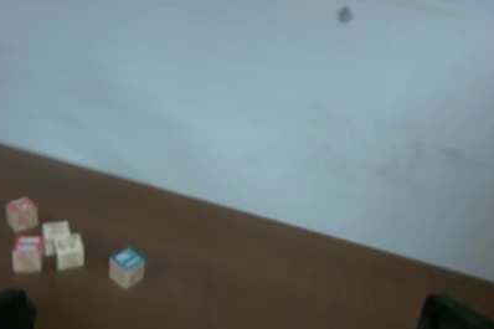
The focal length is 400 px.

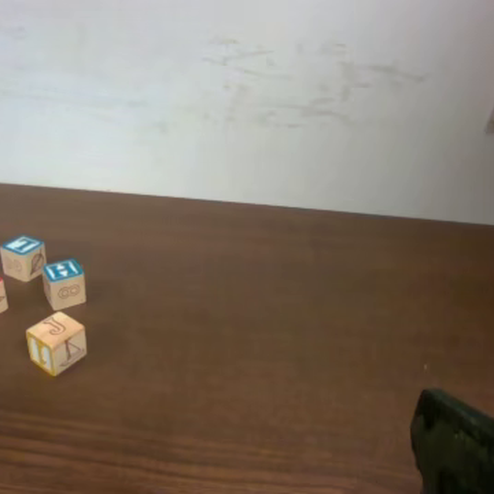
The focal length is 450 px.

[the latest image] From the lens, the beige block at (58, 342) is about 12 inches away.
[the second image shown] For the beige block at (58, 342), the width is 2 inches.
